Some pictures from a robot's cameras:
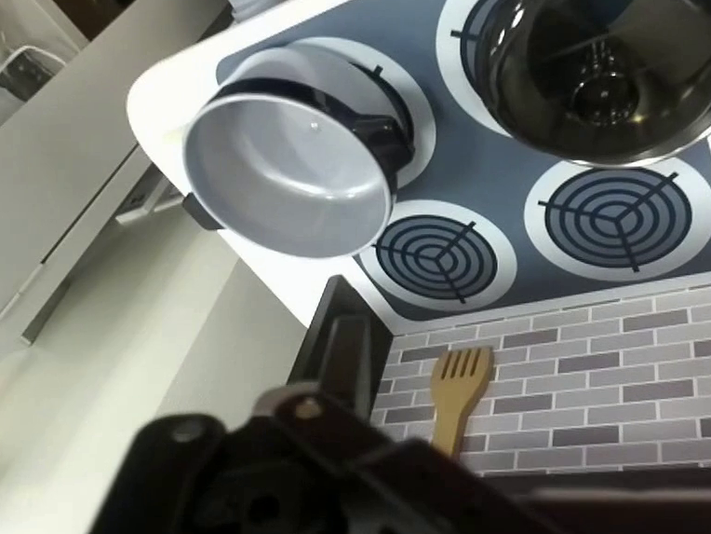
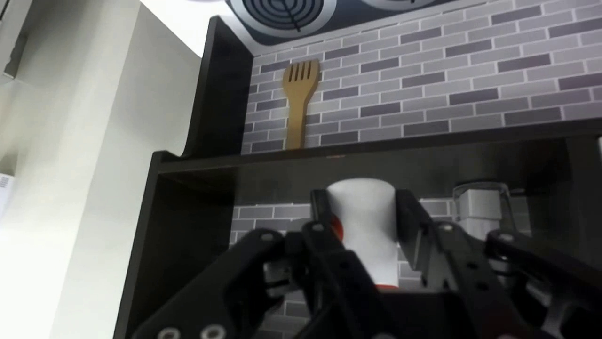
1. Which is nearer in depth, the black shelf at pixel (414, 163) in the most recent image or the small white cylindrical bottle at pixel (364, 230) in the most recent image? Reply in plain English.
The closer one is the small white cylindrical bottle.
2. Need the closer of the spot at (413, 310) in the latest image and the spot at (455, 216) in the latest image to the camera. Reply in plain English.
The spot at (413, 310) in the latest image.
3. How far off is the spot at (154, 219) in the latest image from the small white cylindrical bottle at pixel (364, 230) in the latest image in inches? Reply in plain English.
approx 8.0 inches
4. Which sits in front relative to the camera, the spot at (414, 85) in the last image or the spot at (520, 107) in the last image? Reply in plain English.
That's the spot at (520, 107) in the last image.
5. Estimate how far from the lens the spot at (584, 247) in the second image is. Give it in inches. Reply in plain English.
That's 7.1 inches.
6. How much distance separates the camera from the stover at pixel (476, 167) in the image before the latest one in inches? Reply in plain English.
Its depth is about 16.9 inches.
